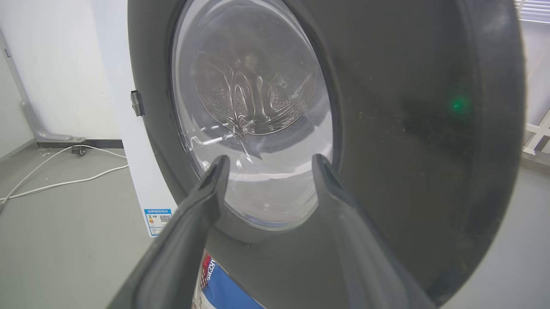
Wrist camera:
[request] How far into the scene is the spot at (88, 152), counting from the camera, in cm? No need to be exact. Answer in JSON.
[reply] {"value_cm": 102}
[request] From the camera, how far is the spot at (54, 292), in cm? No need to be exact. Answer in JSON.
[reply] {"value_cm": 49}
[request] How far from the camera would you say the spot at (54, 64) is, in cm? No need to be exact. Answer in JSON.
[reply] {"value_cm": 83}
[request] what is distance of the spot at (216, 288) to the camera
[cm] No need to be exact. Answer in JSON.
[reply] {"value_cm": 43}
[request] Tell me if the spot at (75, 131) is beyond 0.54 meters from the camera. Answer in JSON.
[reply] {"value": true}
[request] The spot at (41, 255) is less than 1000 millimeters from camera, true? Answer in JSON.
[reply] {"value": true}
